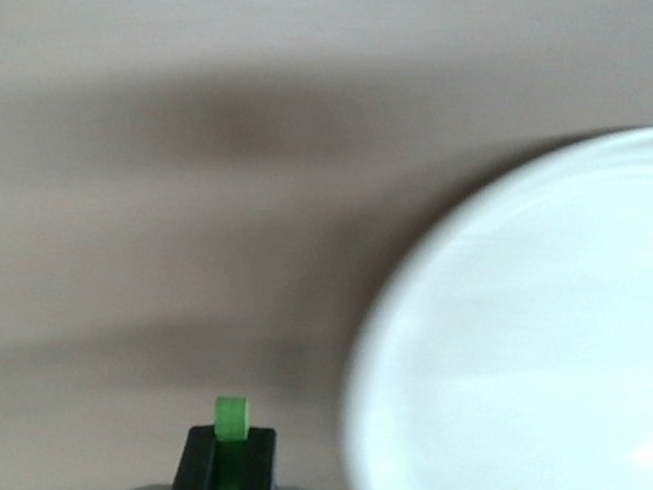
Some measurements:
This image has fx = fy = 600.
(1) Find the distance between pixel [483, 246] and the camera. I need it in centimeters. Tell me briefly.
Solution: The z-distance from the camera to pixel [483, 246] is 21.0 cm.
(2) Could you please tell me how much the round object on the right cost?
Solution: Sorry, the photo can't show that.
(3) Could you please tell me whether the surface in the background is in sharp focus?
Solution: No, the background surface looks quite blurry.
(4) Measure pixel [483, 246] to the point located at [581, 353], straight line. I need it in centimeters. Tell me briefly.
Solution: Straight-line distance, pixel [483, 246] to the point located at [581, 353]: 6.1 cm.
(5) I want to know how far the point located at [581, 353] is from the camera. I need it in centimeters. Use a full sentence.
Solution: The camera sees the point located at [581, 353] at a depth of 23.1 cm.
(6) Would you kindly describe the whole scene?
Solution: A pale, round object that looks like a white plate is partly visible on the right, resting on a greyish-beige surface with darker, blurry streaks. At the bottom edge, the black jaws of a gripper can be seen with a small green piece between them.
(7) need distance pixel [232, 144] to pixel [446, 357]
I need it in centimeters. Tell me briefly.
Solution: From pixel [232, 144] to pixel [446, 357] it is 11.0 cm.
